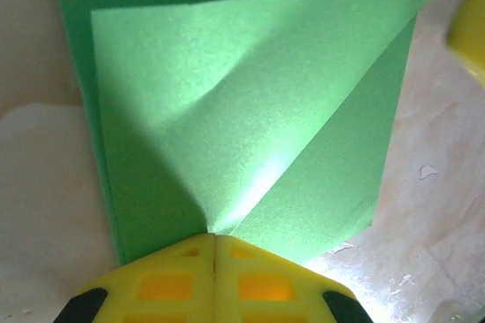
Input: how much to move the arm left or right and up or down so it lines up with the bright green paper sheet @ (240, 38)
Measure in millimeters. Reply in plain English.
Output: To face the bright green paper sheet @ (240, 38) head-on, the hand should translate 5 mm to the right and 56 mm up.
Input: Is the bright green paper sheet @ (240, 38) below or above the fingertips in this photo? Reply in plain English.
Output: In the photo, the bright green paper sheet @ (240, 38) is above the fingertips.
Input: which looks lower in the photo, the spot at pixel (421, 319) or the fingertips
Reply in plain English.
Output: In the photo, the spot at pixel (421, 319) appears lower than the fingertips.
